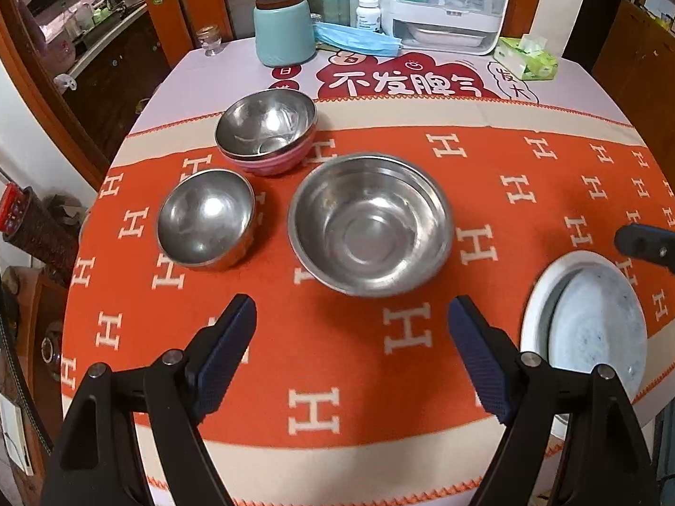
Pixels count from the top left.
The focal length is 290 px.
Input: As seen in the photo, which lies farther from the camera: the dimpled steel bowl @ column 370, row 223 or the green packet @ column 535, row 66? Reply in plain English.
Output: the green packet
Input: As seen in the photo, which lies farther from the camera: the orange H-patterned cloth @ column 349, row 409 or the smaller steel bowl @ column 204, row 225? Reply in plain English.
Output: the smaller steel bowl
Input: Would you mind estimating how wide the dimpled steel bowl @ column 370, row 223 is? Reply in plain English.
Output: I'd put it at 15 centimetres.
